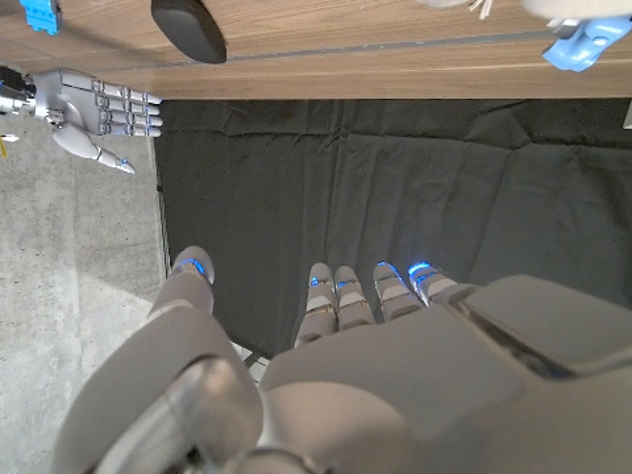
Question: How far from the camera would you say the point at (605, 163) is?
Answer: 65.5 cm

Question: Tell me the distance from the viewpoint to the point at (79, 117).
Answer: 47.2 cm

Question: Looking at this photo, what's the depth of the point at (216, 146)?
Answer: 101.9 cm

